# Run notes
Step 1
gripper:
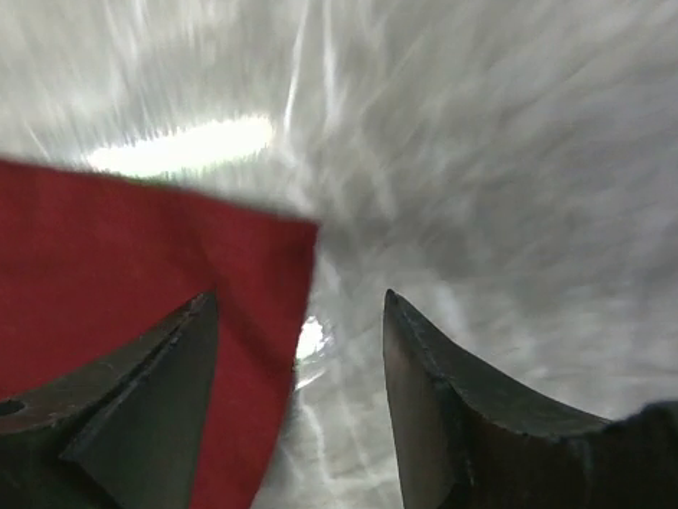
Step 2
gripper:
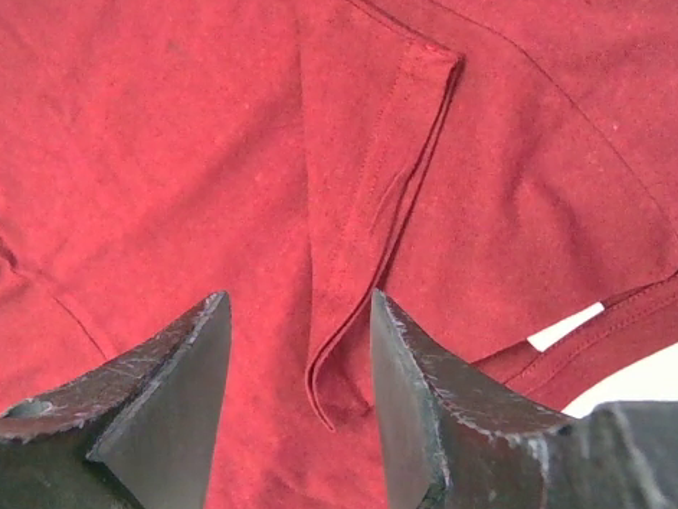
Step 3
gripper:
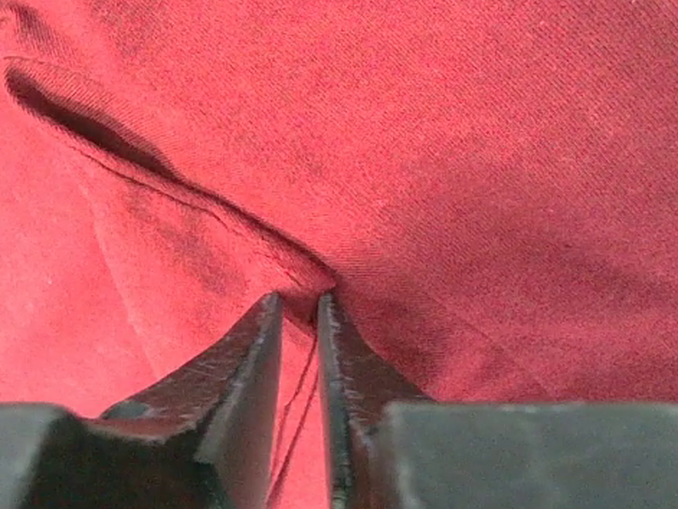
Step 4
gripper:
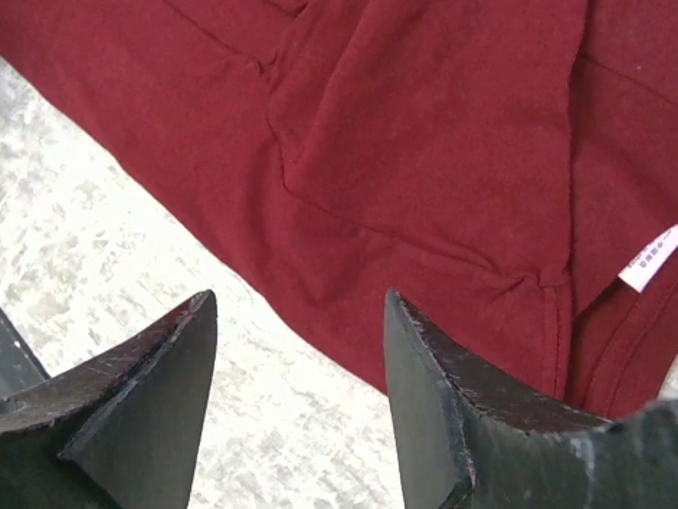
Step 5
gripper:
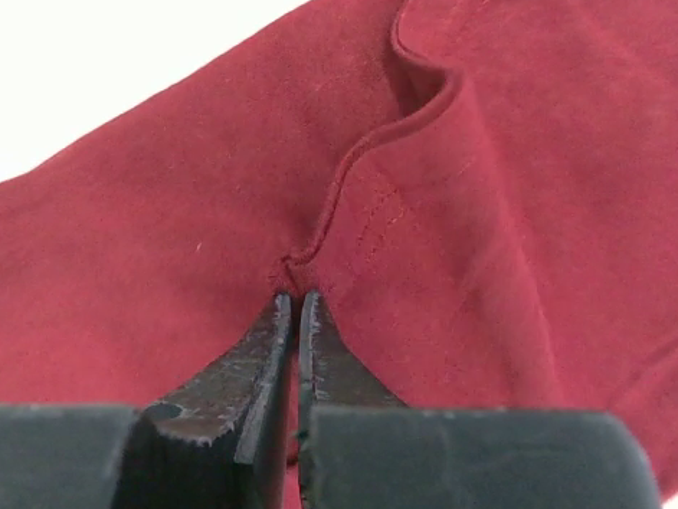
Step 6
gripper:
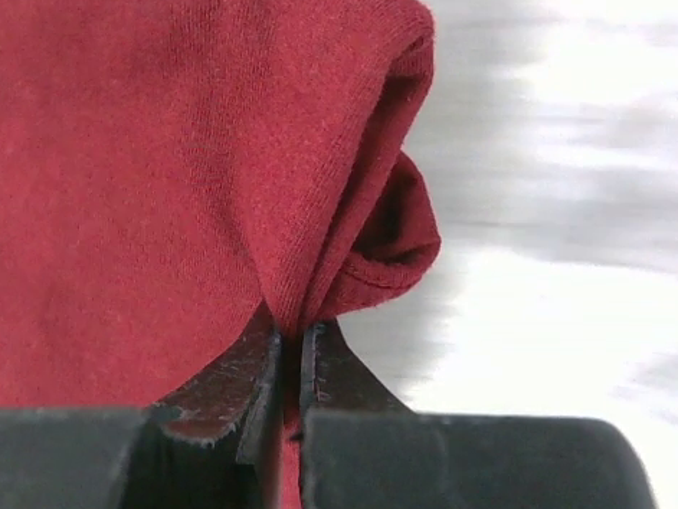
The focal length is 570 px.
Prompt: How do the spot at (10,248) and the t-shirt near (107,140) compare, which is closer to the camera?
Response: the t-shirt near (107,140)

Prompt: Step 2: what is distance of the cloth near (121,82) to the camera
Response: 30.1 cm

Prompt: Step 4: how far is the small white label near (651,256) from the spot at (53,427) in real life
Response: 24.1 cm

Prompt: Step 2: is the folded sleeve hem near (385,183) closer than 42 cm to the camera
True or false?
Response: true

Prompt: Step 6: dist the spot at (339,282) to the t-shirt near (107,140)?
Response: 7.9 cm

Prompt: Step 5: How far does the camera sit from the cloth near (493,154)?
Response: 18.0 cm

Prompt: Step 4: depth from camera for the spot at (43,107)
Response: 41.6 cm

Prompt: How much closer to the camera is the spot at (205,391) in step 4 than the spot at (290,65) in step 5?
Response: 2.5 cm

